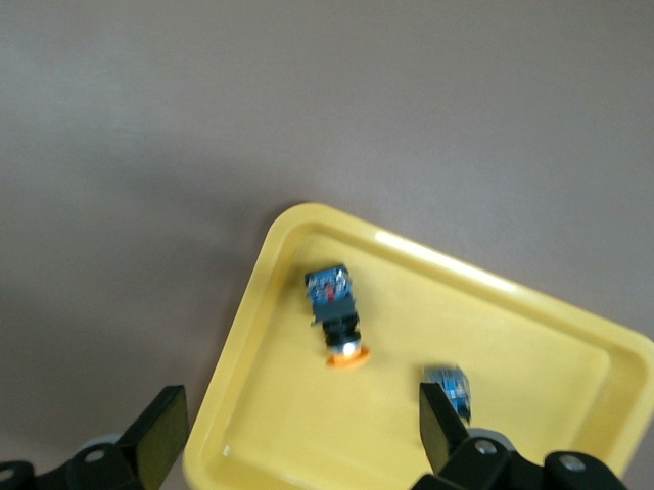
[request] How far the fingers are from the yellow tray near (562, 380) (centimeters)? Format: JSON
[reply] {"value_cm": 27.5}
